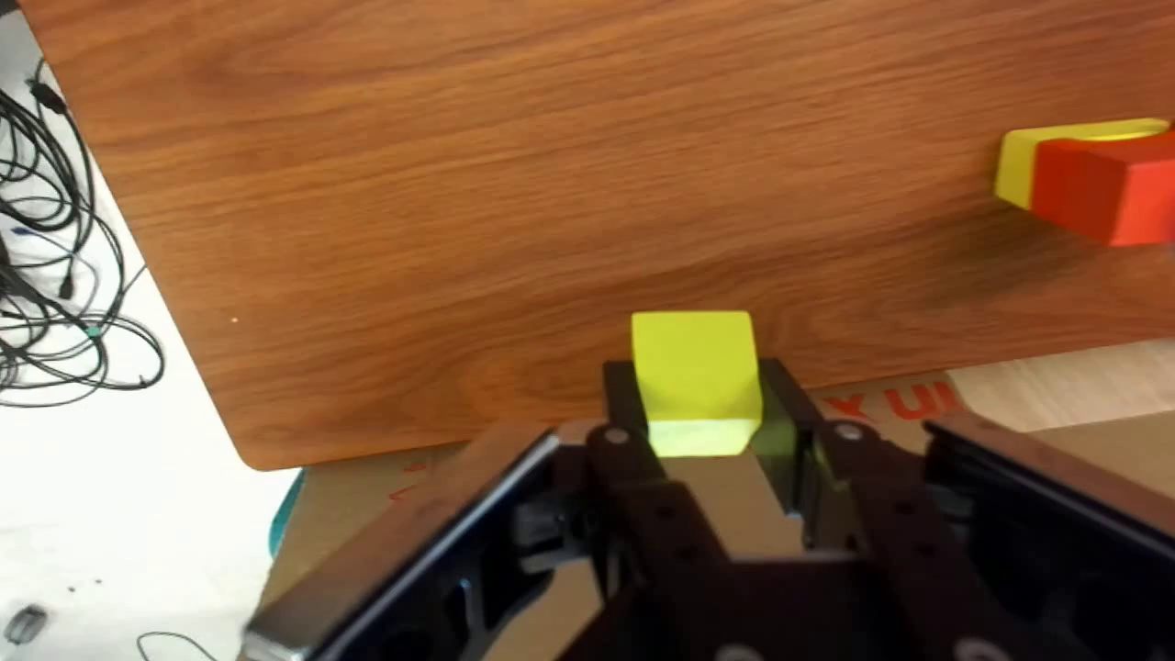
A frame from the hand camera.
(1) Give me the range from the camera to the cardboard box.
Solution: ~392 millimetres
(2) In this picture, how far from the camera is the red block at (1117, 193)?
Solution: ~231 millimetres
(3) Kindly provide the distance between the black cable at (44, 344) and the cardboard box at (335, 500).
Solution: ~1249 millimetres
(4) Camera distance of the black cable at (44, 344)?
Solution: ~1274 millimetres
